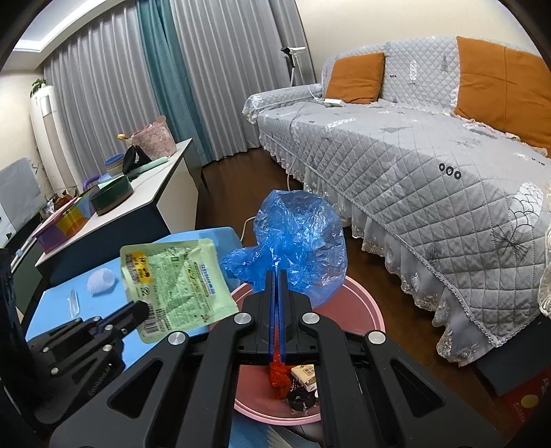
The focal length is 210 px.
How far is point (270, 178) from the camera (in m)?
1.433
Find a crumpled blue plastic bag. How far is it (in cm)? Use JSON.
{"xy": [300, 241], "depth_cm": 14.7}
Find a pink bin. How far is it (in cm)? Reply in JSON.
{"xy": [365, 310], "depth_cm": 27.1}
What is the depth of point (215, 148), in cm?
209.3
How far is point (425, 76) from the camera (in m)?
0.649
